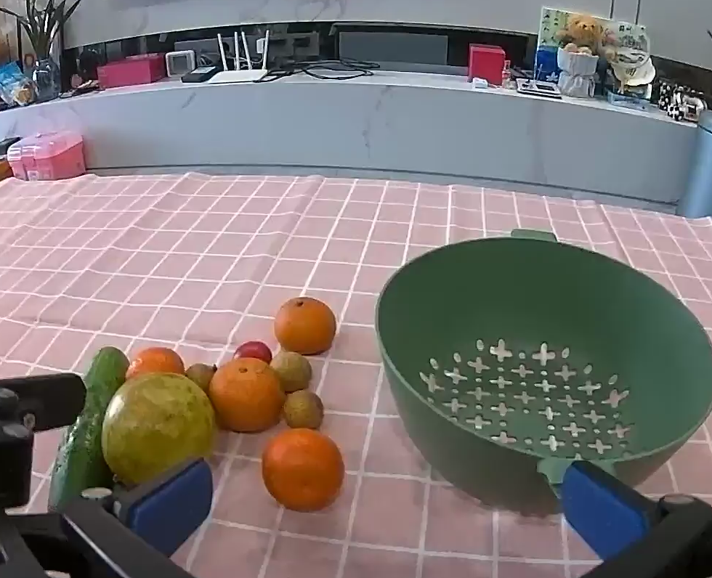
Operator: What depth does the camera see the spot at pixel (255, 410) at? Roughly is fine. Tell me briefly.
Robot: 305 mm from the camera.
Operator: Seen from the camera, which is farther off, the empty green plastic colander seen at (543, 353) or the spot at pixel (312, 165)? Tell me briefly.
Robot: Looks like the spot at pixel (312, 165).
Operator: Which has the larger distance to the camera, the spot at pixel (533, 404) or the spot at pixel (402, 231)? Tell me briefly.
Robot: The spot at pixel (402, 231).
Operator: Need to know if the spot at pixel (572, 253) is further from the camera than the spot at pixel (454, 88). True or false?
Robot: false
